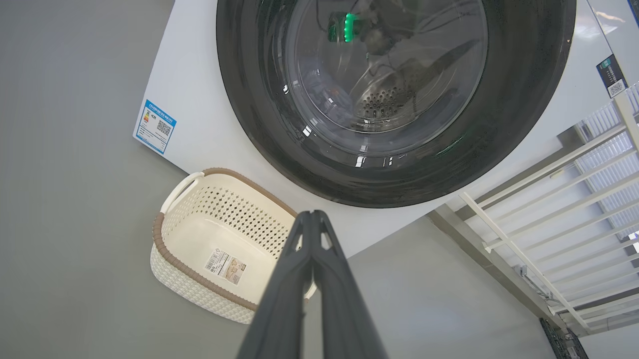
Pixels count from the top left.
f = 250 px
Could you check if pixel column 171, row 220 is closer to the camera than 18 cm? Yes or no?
No.
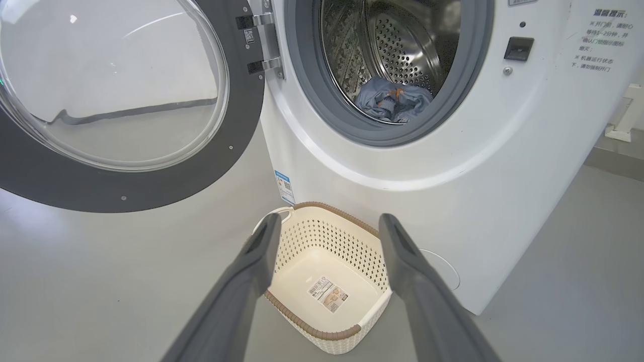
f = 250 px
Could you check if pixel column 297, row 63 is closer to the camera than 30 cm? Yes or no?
No.
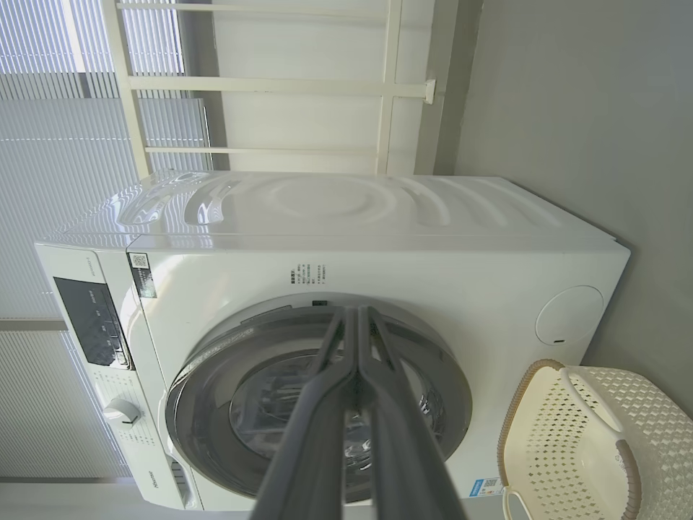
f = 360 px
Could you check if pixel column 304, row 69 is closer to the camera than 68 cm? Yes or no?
No.
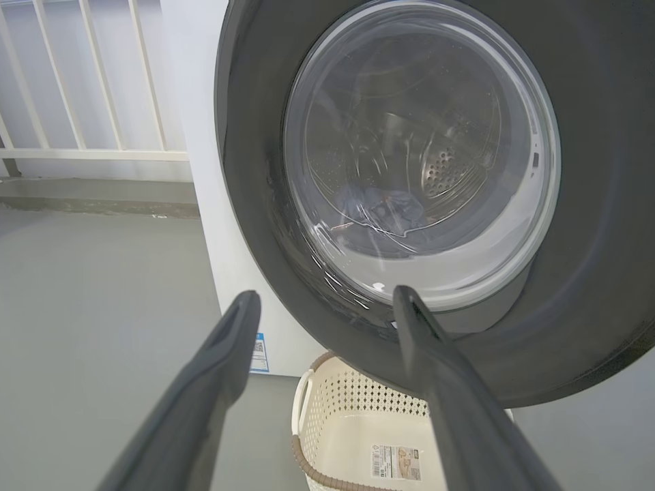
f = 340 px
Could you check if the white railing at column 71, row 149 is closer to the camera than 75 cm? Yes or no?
No.
